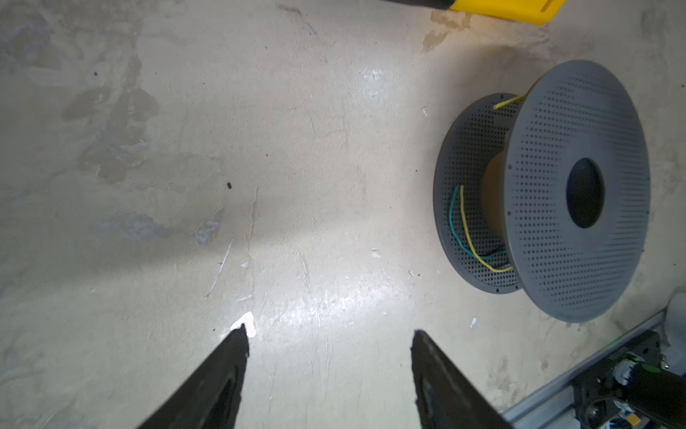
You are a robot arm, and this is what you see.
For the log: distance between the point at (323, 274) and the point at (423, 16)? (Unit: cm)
23.2 centimetres
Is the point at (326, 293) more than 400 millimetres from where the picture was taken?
No
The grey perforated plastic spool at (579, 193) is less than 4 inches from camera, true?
No
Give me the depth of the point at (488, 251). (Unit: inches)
9.8 inches
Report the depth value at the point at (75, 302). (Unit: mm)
144 millimetres
